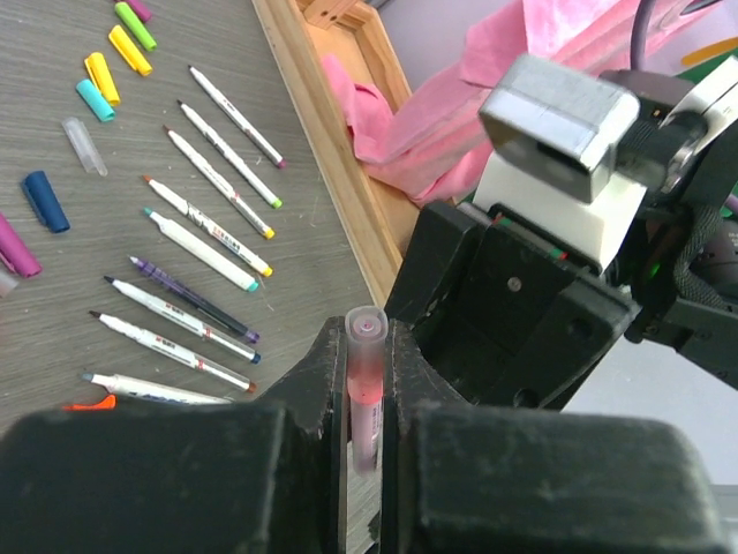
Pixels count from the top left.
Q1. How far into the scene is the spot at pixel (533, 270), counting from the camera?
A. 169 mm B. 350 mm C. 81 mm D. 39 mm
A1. A

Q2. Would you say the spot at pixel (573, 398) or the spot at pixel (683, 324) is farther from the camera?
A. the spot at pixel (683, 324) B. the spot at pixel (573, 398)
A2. B

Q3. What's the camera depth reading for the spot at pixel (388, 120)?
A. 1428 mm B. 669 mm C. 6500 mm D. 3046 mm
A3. B

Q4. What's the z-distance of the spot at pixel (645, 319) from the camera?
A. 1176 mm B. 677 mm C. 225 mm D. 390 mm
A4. C

